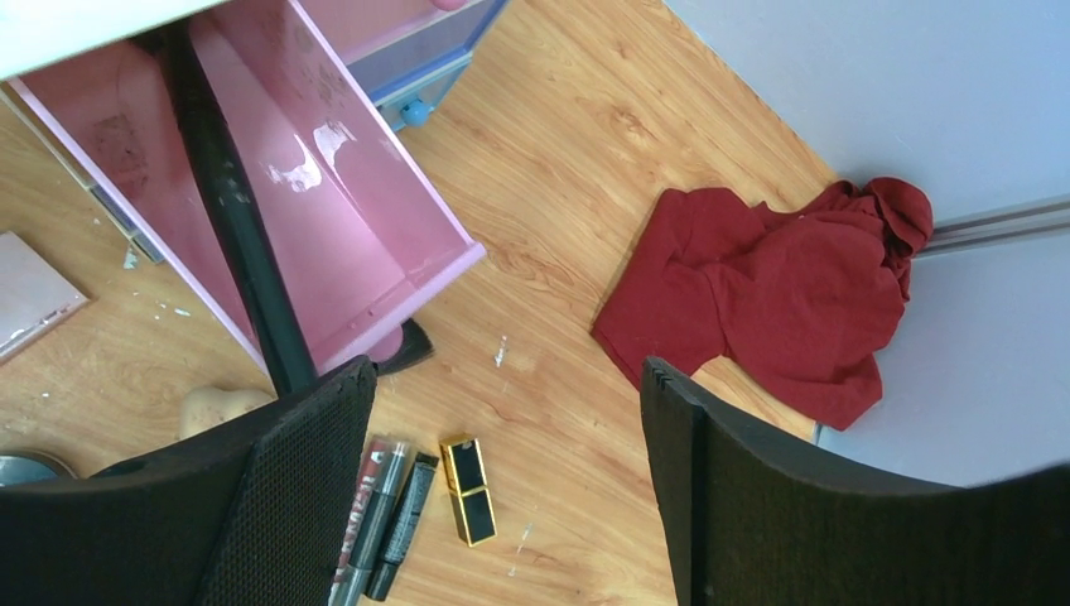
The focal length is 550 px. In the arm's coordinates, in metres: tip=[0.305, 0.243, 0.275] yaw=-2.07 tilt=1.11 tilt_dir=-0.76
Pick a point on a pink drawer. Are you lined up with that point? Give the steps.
Pink drawer: at (372, 245)
Where the gripper would land if lowered vertically: (350, 385)
Error right in the picture: about -0.022 m (measured parallel to the ground, though from here the point appears right of the landing spot)
Error up in the picture: about 0.054 m
Picture right, in the arm's axes = (cos(yaw), sin(yaw)) = (cos(-2.07), sin(-2.07)) = (-0.479, -0.878)
Picture up, in the arm's axes = (-sin(yaw), cos(yaw)) = (0.878, -0.479)
Move = error right * picture right + error up * picture up = -0.022 * (-0.479, -0.878) + 0.054 * (0.878, -0.479) = (0.058, -0.007) m
Goal = tip + move = (0.305, 0.243) + (0.058, -0.007) = (0.363, 0.236) m
Distance to move = sqrt(0.058^2 + (-0.007)^2) = 0.058 m
Lined up (within 0.02 m)? 0.058 >= 0.02, so no
